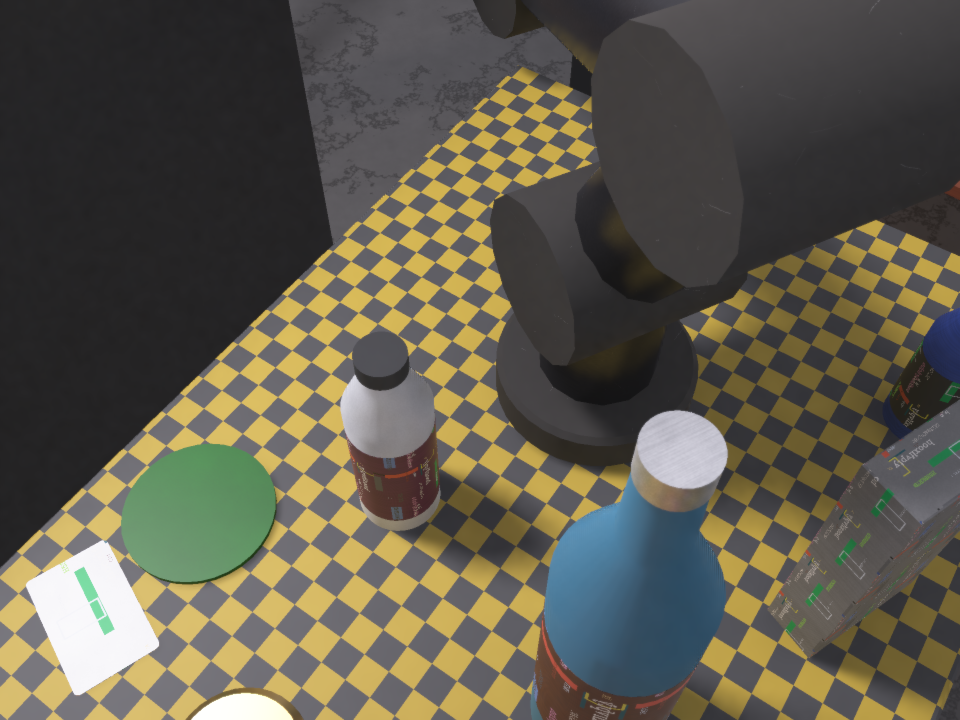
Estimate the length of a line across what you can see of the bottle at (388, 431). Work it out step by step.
Physical size ≈ 5.1 cm
Endpoints: (347, 439), (435, 422)
Size in the image = √((435 − 347)² + (439 − 422)²) = 90 px
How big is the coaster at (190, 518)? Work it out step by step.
Physical size ≈ 10.0 cm
Endpoints: (132, 558), (265, 469)
Size in the image = √((265 − 132)² + (558 − 469)²) = 160 px
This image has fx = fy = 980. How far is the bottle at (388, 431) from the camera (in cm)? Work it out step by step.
Depth = focal length × physical size / size in the image = 980 × 5.1 / 90 = 55.5 cm
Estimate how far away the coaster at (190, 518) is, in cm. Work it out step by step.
Depth = focal length × physical size / size in the image = 980 × 10.0 / 160 = 61.2 cm
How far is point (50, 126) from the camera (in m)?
0.872
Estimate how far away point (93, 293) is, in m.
1.019
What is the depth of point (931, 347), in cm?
61.4
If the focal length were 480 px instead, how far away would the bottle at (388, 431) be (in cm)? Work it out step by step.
Depth = focal length × physical size / size in the image = 480 × 5.1 / 90 = 27.2 cm
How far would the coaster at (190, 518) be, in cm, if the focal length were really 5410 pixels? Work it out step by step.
Depth = focal length × physical size / size in the image = 5410 × 10.0 / 160 = 338.1 cm
